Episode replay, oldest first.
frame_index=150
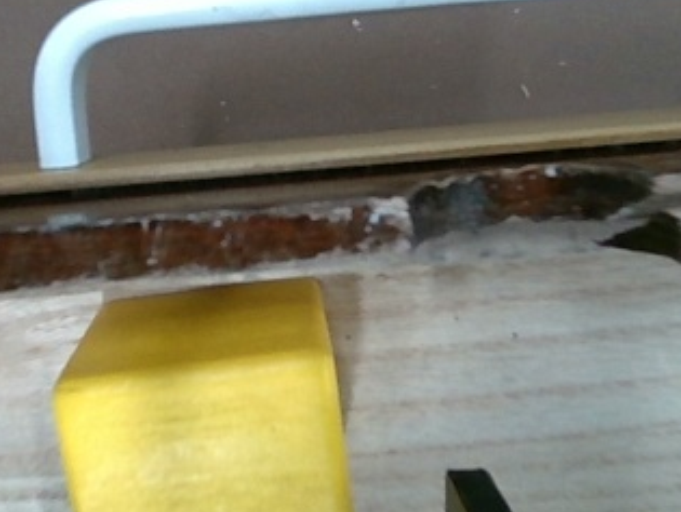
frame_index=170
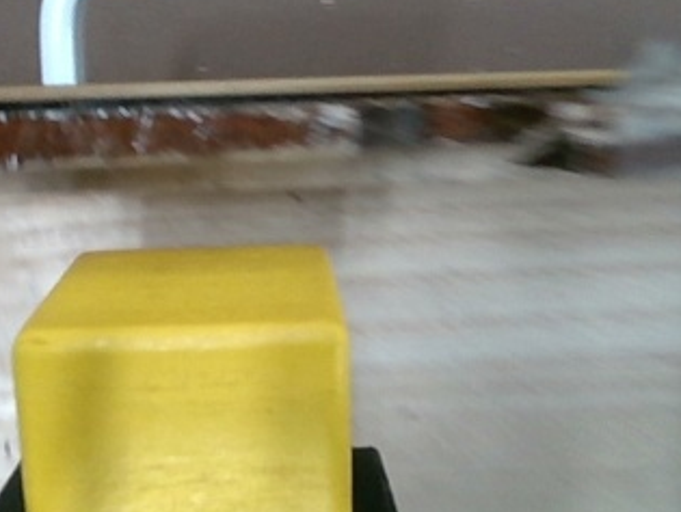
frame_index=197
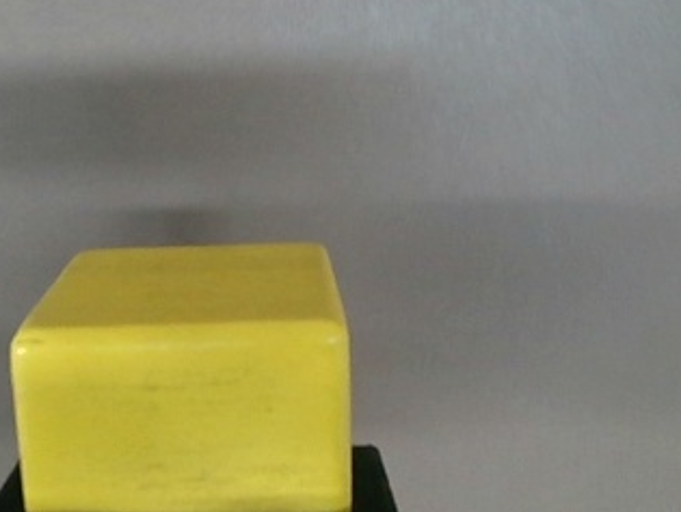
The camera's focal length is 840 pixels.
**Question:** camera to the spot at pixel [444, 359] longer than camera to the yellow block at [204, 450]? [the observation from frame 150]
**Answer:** yes

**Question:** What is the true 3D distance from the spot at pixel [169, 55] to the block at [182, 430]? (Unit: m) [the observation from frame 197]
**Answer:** approx. 0.147 m

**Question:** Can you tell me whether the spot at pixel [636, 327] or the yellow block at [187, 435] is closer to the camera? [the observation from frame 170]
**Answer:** the yellow block at [187, 435]

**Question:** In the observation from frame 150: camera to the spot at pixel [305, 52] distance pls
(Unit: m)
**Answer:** approx. 0.271 m

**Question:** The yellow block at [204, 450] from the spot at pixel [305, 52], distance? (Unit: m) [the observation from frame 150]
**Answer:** approx. 0.167 m

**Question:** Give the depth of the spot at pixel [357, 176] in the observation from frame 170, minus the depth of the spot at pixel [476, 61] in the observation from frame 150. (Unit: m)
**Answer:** -0.070 m

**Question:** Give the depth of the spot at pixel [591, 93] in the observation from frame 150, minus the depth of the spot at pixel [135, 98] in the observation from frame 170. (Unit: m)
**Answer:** 0.136 m

